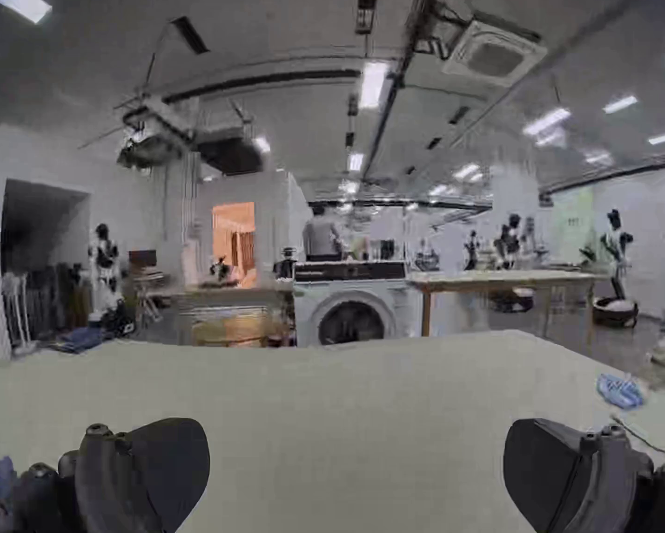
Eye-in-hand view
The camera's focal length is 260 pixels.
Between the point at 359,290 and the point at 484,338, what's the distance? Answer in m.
0.65 meters.
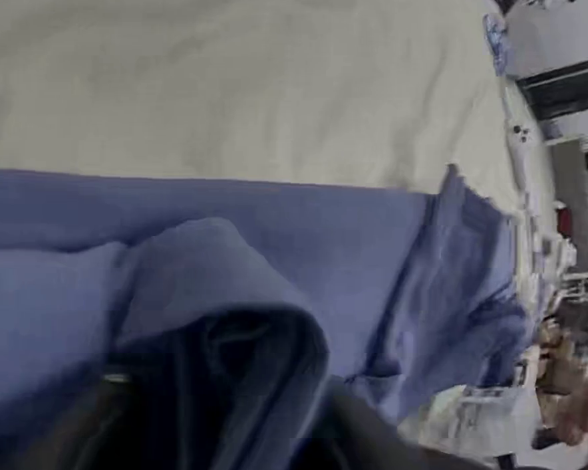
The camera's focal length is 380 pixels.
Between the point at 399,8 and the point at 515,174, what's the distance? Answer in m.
0.45 meters.
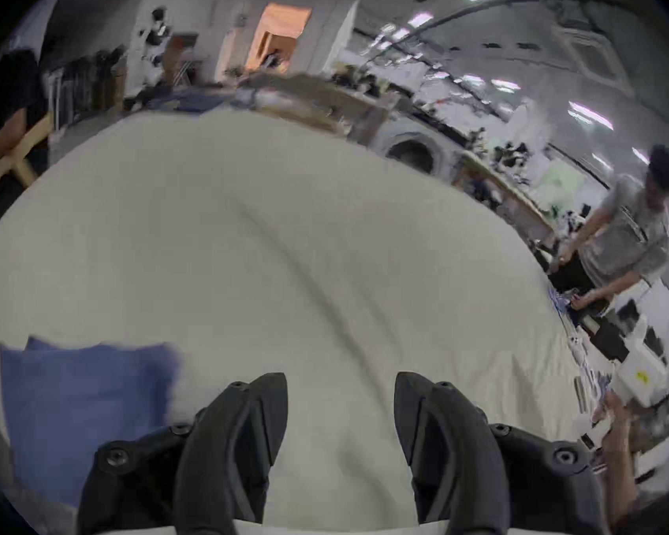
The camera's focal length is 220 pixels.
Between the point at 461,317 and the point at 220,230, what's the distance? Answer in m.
0.41 meters.
